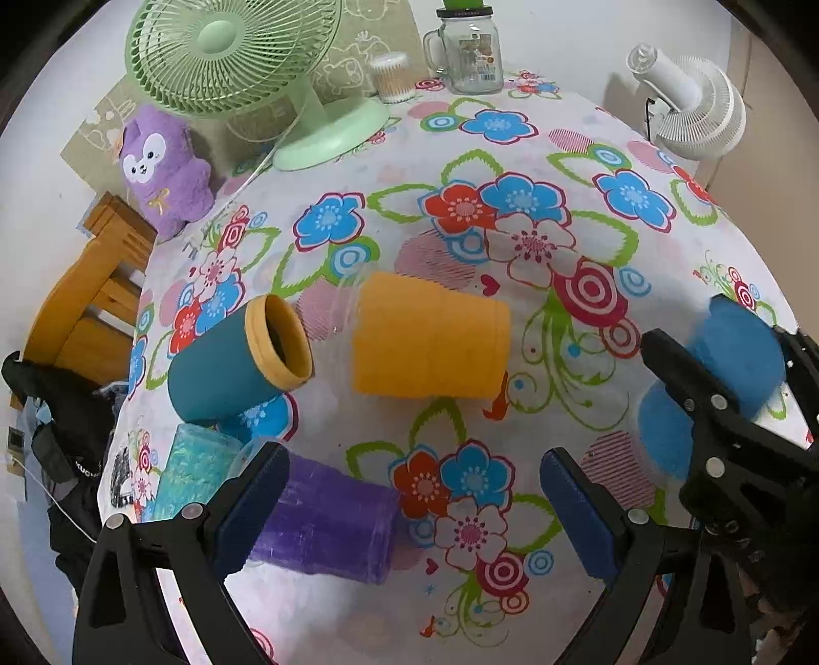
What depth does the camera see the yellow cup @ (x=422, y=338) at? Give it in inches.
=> 5.5 inches
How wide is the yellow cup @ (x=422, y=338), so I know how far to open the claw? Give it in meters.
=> 0.071 meters
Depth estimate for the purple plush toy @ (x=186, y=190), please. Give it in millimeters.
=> 311 millimeters
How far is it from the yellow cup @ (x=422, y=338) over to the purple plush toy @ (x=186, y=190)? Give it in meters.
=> 0.431 meters
